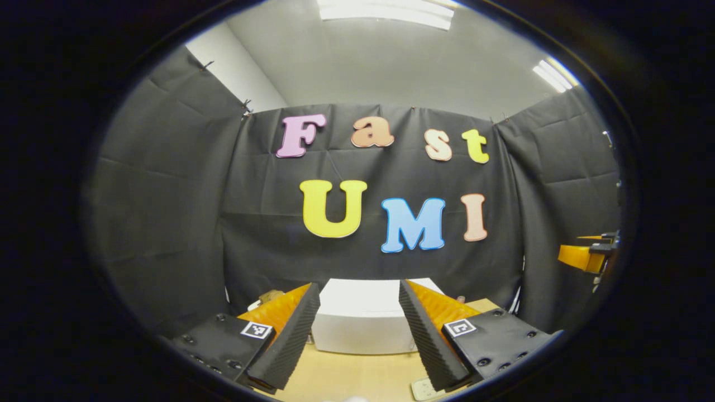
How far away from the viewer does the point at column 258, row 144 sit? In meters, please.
0.969
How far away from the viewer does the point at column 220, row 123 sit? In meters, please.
0.770
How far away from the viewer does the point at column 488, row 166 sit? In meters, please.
0.988
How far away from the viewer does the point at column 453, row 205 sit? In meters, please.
0.930
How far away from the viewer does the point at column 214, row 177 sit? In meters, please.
0.756
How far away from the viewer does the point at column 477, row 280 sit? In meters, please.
0.810
